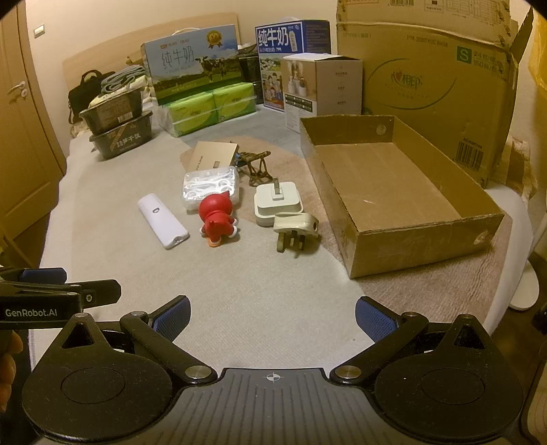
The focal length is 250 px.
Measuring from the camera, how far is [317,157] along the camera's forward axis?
33.3 cm

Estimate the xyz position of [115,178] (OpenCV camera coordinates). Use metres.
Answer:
(-0.372, -0.139, 0.511)

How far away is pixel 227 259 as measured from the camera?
30.1 cm

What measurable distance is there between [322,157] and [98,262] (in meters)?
0.420

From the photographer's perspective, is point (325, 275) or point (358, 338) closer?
point (358, 338)

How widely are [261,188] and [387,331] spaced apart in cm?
28.5

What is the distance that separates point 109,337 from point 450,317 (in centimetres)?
28.0

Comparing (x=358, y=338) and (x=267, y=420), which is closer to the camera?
(x=267, y=420)

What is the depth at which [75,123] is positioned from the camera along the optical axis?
1.129 meters

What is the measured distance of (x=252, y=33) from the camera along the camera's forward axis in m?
1.436

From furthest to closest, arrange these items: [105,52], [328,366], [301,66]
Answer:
[105,52] > [301,66] > [328,366]

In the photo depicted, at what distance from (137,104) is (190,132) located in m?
0.193

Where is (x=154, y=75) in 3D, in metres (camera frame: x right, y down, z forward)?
(-0.322, -0.439, 0.541)

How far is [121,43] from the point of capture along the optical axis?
107.7cm

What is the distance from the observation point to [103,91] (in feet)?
3.073

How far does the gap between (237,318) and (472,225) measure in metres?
0.275

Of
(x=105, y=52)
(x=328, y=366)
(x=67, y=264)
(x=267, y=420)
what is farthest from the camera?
(x=105, y=52)

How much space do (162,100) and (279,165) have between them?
1.426 feet

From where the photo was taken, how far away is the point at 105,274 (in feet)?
0.968

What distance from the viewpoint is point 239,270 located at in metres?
0.288

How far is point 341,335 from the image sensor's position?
0.722ft

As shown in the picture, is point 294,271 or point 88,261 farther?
point 88,261

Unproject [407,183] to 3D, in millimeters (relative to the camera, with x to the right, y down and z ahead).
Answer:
(225, -90, 381)
